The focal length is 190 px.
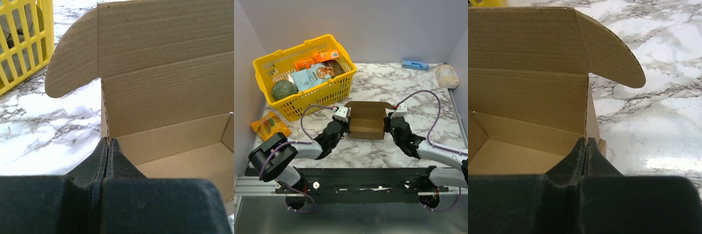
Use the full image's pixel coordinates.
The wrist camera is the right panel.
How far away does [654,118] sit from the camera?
0.794 ft

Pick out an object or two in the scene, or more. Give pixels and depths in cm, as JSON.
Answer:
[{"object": "box", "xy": [511, 73], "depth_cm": 14.8}]

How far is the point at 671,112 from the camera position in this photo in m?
0.240

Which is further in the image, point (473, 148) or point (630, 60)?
point (473, 148)

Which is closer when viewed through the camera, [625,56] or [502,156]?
[625,56]

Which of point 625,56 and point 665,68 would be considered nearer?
point 625,56

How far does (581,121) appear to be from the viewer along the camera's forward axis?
18.6 centimetres

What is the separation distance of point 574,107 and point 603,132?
0.308 ft

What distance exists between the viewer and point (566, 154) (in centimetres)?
24.4

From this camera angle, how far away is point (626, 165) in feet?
0.759

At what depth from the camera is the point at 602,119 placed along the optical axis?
257 mm

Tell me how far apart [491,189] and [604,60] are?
0.322 ft

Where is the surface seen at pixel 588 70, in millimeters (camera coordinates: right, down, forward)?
(2, -31, 127)

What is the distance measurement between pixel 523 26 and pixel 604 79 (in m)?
0.181

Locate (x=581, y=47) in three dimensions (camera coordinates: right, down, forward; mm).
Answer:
(-2, -40, 110)

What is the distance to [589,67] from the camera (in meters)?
0.124

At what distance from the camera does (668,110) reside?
0.242 m

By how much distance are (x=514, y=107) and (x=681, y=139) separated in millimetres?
195
